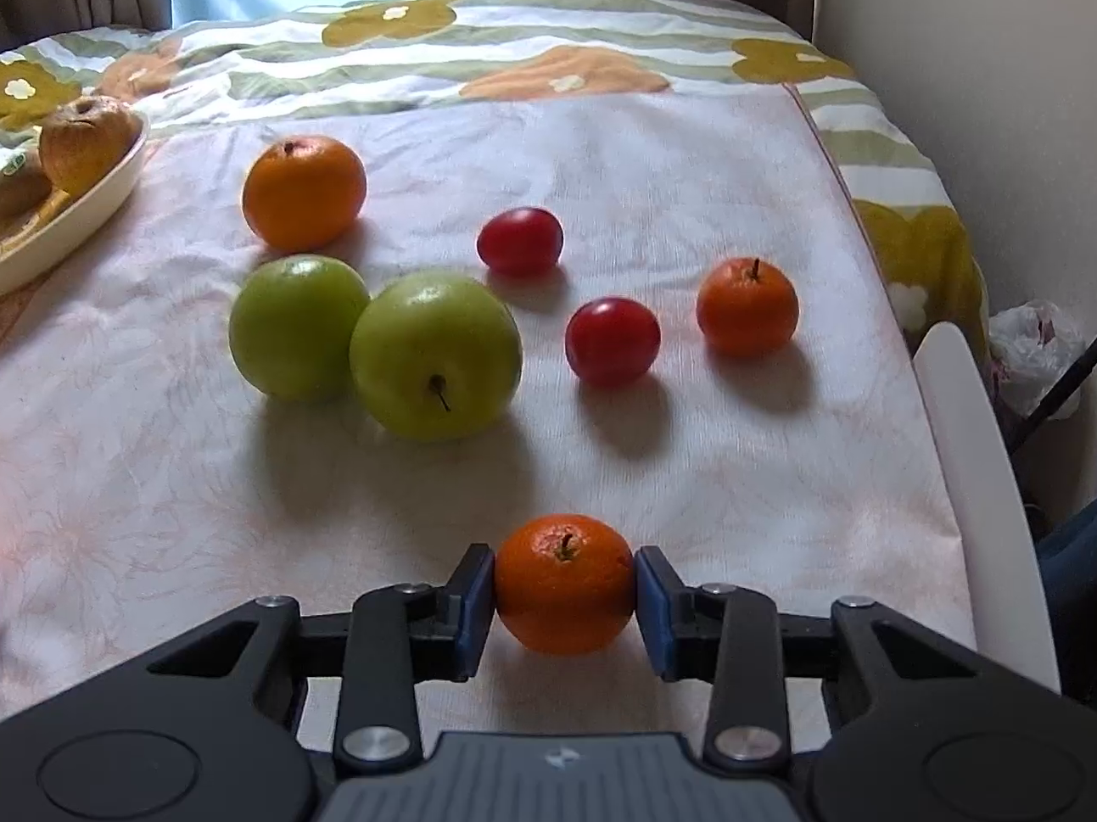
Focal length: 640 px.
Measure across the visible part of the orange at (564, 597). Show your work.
True span: about 3.1 cm
Edges: (564, 515), (564, 654)
Apparent span = 654 - 515 = 139 px
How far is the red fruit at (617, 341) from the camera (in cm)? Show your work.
True span: about 3.2 cm
Edges: (565, 341), (660, 341)
Apparent span = 660 - 565 = 95 px
Distance = focal length * true span / apparent span = 640 * 3.2 / 95 = 21.6 cm
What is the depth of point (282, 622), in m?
0.083
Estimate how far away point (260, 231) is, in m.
0.262
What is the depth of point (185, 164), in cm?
34.5
